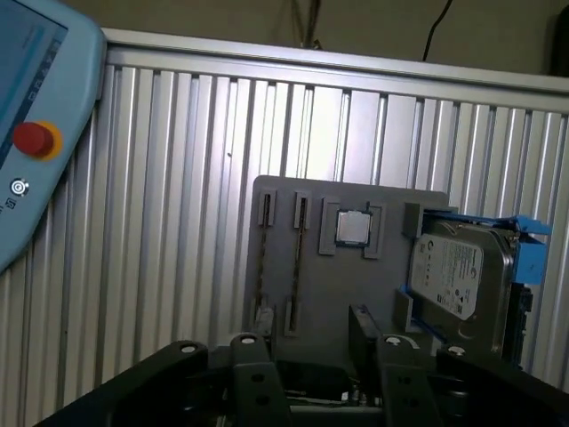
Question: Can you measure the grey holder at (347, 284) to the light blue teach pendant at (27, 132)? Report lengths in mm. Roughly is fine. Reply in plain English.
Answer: In the real scene, the grey holder at (347, 284) and the light blue teach pendant at (27, 132) are separated by 335 millimetres, point to point.

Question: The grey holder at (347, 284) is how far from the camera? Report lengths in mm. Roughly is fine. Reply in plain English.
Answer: The camera's distance to the grey holder at (347, 284) comes out to 372 millimetres.

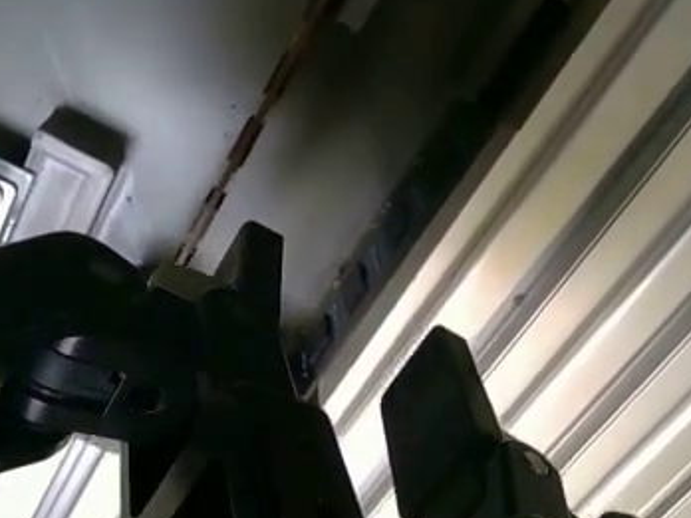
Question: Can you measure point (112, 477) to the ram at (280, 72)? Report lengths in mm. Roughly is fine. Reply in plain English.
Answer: In the real scene, point (112, 477) and the ram at (280, 72) are separated by 126 millimetres, point to point.

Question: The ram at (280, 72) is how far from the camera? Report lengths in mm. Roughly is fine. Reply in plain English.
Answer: The camera's distance to the ram at (280, 72) comes out to 166 millimetres.

